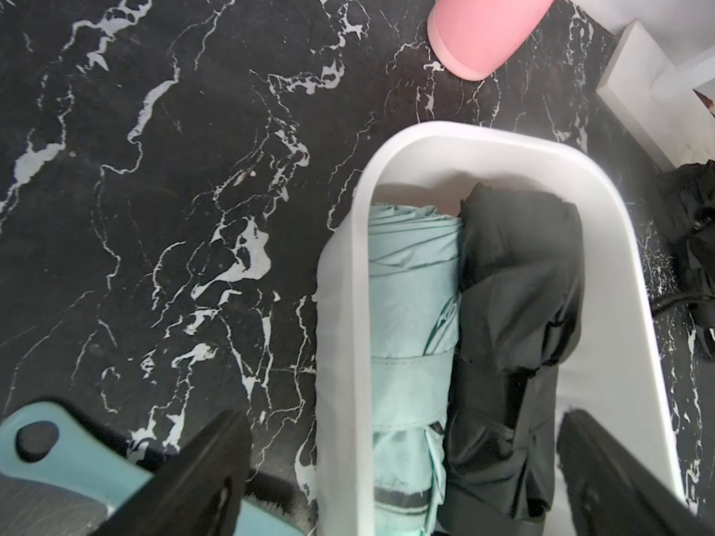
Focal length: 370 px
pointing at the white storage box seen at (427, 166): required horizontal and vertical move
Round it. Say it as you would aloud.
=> Right by one centimetre, then up by three centimetres.
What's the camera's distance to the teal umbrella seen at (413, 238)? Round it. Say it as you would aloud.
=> Eighteen centimetres.
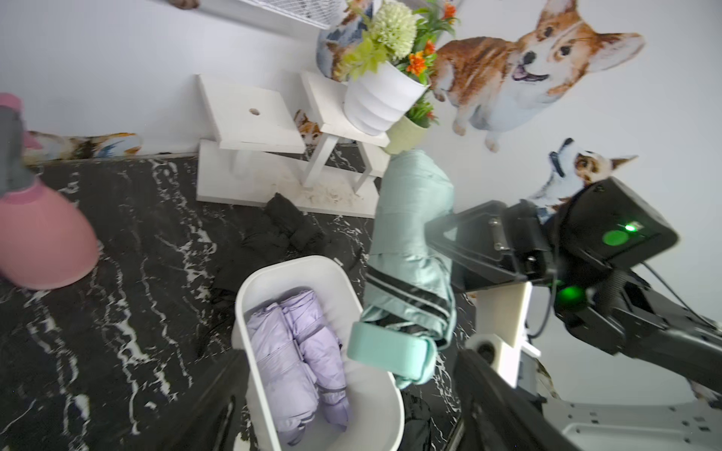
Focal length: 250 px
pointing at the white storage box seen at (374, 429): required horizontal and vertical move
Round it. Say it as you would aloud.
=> Right by three centimetres, then down by twenty-nine centimetres.
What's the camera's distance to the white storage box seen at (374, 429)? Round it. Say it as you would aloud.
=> Thirty-three centimetres.
